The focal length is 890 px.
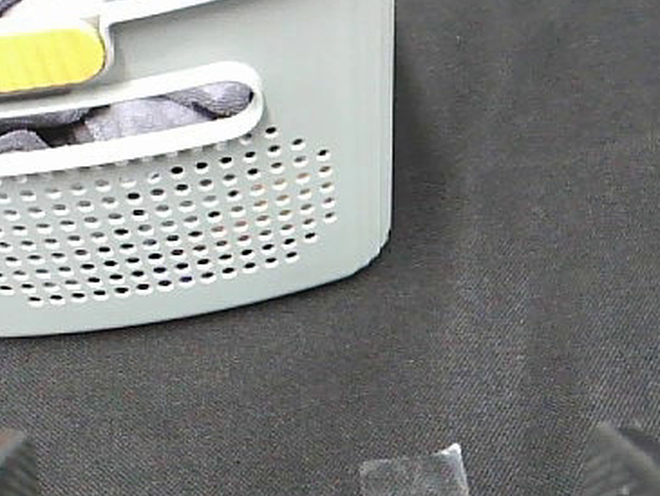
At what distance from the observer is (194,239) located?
1.322ft

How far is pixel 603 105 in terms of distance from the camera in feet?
1.740

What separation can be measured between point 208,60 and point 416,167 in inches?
8.19

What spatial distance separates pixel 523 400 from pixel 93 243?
20.6cm

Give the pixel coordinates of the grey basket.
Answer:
(169, 225)

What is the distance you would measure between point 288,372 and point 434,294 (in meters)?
0.085

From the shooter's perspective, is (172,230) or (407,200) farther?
(407,200)

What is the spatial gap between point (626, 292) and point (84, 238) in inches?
10.24

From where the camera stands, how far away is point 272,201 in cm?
39.6

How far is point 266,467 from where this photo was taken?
1.300 ft

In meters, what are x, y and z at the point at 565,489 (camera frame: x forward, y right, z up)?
(0.379, 0.099, -0.102)

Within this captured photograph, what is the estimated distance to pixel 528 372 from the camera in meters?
0.418

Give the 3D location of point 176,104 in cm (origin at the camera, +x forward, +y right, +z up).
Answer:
(36.2, -6.2, 5.8)

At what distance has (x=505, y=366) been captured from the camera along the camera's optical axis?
42.1 cm

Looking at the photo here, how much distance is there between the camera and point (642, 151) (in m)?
0.504

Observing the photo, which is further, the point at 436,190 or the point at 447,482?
the point at 436,190

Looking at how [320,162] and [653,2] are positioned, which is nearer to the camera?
[320,162]

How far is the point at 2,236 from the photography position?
383mm
